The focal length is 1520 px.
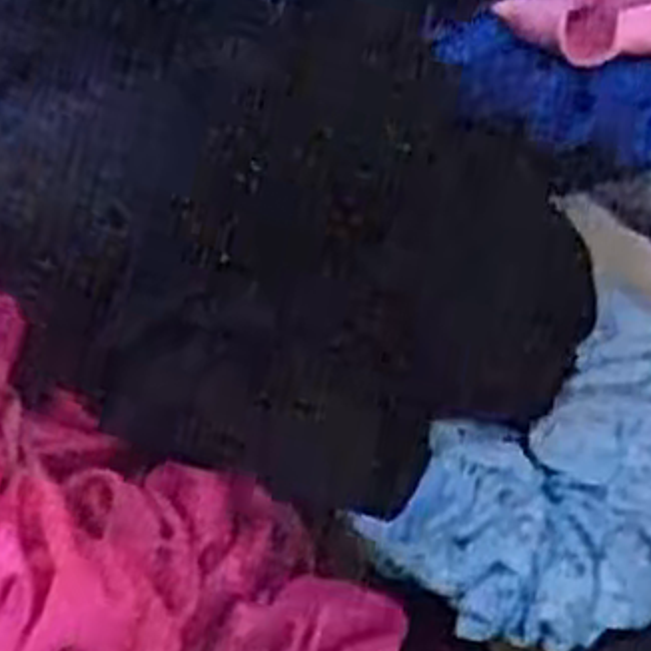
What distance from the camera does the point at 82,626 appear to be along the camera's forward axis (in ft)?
0.962

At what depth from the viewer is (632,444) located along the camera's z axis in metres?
0.359

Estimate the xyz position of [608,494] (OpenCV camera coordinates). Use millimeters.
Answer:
(65, 38, 352)

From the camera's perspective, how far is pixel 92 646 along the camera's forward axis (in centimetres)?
29.5

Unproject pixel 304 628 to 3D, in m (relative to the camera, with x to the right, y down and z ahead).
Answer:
(-0.005, 0.067, 0.342)

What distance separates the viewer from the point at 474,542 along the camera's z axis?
1.144ft

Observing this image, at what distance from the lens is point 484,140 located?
0.421 meters

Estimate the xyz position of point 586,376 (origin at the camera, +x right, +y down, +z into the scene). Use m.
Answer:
(0.064, 0.012, 0.376)

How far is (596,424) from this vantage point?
1.190 ft

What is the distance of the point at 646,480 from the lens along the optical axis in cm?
35.4

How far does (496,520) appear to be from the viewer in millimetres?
350

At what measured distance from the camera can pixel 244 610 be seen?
0.335 meters
